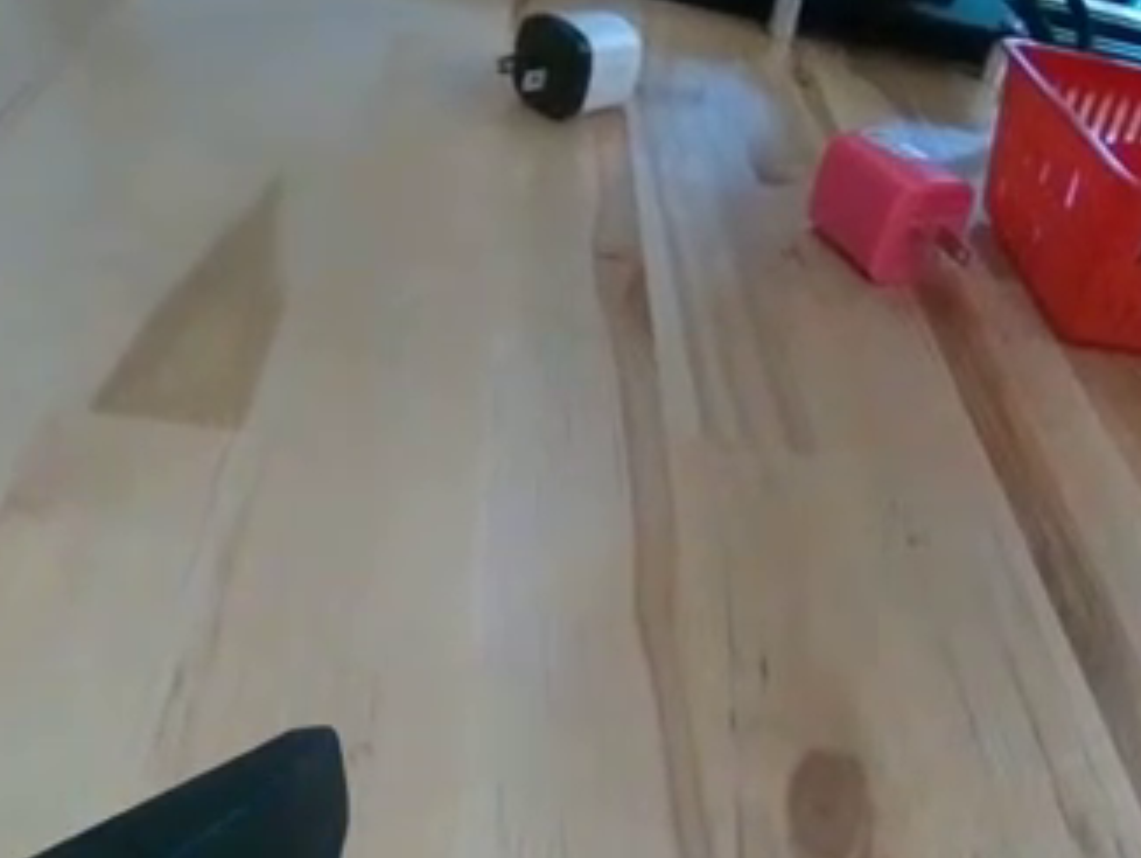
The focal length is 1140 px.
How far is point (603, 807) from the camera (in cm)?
19.3
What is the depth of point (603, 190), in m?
0.364
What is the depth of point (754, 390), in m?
0.298
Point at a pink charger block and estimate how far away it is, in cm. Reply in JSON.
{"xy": [890, 204], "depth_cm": 34.2}
